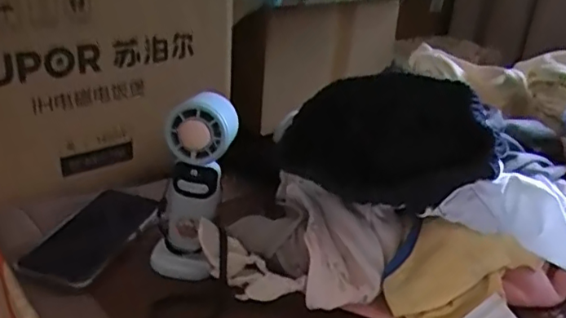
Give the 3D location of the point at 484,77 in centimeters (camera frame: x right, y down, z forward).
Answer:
(28.3, -11.5, 81.3)

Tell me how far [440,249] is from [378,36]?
2.132 feet

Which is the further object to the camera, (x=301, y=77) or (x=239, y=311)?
(x=301, y=77)

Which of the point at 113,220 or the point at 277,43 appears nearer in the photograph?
the point at 113,220

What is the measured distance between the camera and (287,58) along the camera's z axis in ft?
3.24

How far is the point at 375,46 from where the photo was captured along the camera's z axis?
1105mm

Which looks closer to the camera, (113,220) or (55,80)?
(55,80)

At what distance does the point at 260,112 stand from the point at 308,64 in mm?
120

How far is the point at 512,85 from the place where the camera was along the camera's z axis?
30.49 inches

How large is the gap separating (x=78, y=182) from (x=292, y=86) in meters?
0.44

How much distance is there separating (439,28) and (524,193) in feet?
3.42

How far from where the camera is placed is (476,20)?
142.8cm

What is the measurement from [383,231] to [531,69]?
382 mm

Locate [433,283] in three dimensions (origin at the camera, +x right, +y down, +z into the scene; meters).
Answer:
(0.134, 0.110, 0.515)

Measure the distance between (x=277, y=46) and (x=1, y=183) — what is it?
19.49 inches

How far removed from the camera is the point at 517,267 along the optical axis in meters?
0.55

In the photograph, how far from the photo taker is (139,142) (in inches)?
30.30

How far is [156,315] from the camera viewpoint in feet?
1.58

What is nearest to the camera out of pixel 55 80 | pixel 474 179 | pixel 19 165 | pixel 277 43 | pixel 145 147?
pixel 474 179

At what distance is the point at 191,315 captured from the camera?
495mm

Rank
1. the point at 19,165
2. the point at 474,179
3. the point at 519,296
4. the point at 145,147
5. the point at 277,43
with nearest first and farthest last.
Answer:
the point at 474,179
the point at 519,296
the point at 145,147
the point at 19,165
the point at 277,43

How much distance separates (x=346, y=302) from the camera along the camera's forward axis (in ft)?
1.67

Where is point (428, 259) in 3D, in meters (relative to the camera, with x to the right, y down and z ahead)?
(0.133, 0.092, 0.528)
